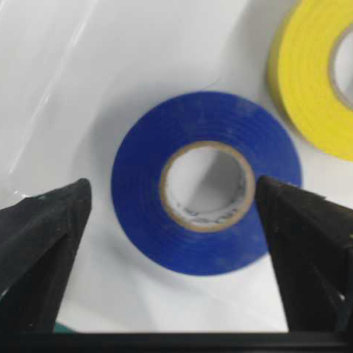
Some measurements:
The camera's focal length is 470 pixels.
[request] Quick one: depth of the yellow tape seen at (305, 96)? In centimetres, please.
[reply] 18 cm
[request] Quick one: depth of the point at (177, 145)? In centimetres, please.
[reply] 18 cm
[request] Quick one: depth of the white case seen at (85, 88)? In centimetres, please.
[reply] 20 cm
